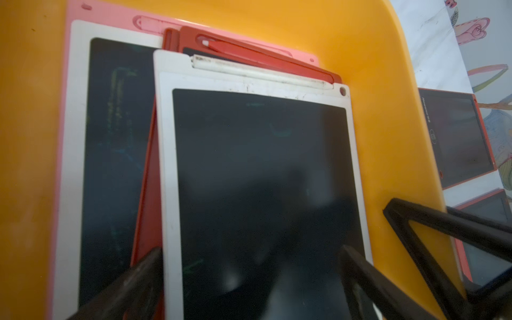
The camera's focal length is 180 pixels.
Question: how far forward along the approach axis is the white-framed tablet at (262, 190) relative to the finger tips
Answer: 2.9 cm ahead.

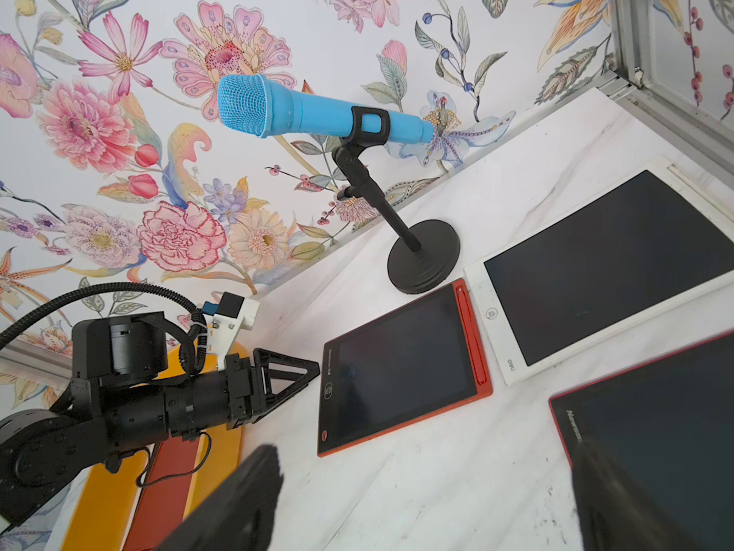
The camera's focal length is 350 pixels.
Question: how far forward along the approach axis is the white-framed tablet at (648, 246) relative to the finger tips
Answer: 26.5 cm ahead.

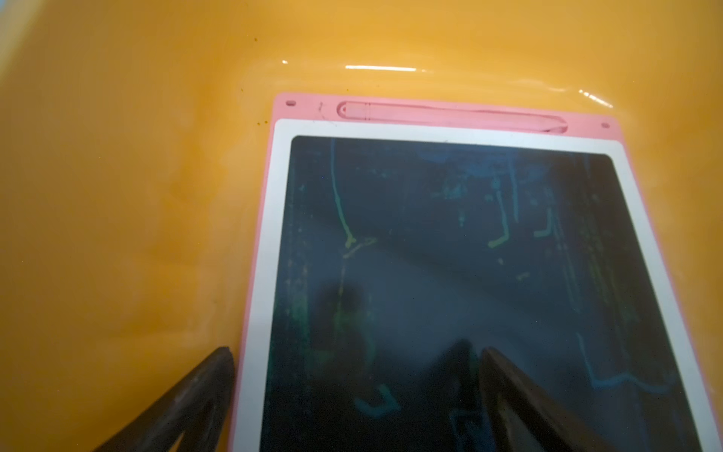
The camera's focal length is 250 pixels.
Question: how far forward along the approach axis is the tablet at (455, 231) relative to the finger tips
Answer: 3.1 cm ahead.

